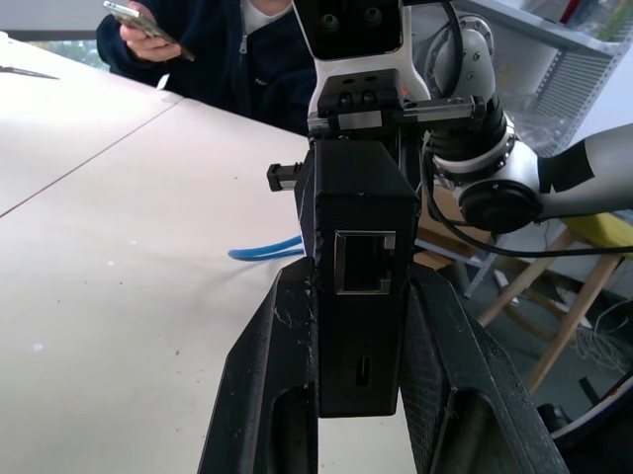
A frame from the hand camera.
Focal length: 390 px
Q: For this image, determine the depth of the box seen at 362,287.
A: It's about 8.1 cm away.
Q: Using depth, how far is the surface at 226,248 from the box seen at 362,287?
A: Close to 28.9 cm.
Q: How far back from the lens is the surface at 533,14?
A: Maybe 136.4 cm.
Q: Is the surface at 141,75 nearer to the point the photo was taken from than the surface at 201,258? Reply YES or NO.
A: NO
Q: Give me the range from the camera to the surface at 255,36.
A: It's 78.4 cm away.
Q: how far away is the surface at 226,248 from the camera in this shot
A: Roughly 35.5 cm.
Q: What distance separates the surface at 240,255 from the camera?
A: Somewhere near 34.7 cm.
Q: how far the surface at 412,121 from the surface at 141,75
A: roughly 76.1 cm
